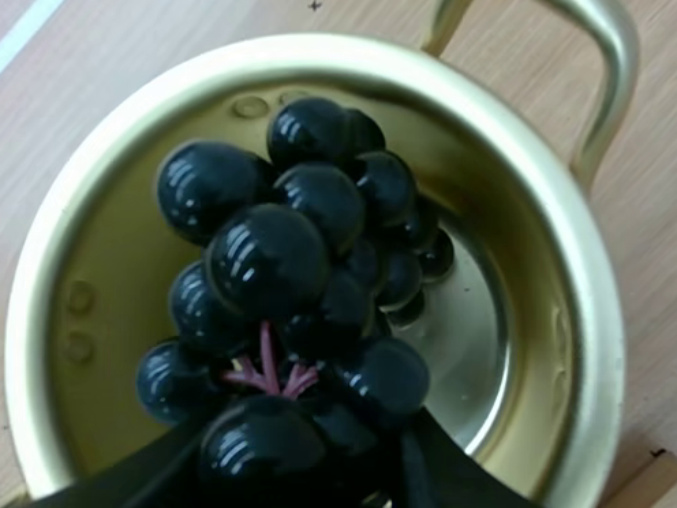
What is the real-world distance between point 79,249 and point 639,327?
18.4 centimetres

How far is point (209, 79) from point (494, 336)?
12.5cm

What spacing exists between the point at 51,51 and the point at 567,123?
0.23 metres

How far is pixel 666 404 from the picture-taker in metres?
0.17

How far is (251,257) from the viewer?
0.297ft

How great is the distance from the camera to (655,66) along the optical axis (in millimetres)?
186

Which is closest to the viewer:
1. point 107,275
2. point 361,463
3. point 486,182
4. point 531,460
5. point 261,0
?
point 361,463

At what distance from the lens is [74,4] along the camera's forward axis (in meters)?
0.26

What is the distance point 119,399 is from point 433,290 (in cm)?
11.4

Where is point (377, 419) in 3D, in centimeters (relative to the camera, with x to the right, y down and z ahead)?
(0.7, 3.1, 9.7)

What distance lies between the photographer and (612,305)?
4.38 inches

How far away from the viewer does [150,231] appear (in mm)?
178

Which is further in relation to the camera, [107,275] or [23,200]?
[23,200]

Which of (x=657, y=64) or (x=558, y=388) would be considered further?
(x=657, y=64)

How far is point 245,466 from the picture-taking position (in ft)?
0.28

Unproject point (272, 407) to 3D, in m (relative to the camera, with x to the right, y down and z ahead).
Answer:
(-0.011, 0.026, 0.091)

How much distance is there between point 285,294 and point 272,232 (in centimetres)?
1.1

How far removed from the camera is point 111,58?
249 mm

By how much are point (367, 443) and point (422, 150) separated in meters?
0.09

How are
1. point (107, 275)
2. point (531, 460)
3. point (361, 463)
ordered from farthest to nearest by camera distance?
point (107, 275)
point (531, 460)
point (361, 463)

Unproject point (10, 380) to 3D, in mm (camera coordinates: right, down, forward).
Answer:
(-93, 36, 155)

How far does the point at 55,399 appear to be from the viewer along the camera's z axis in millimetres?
158

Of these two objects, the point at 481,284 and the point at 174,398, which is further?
the point at 481,284
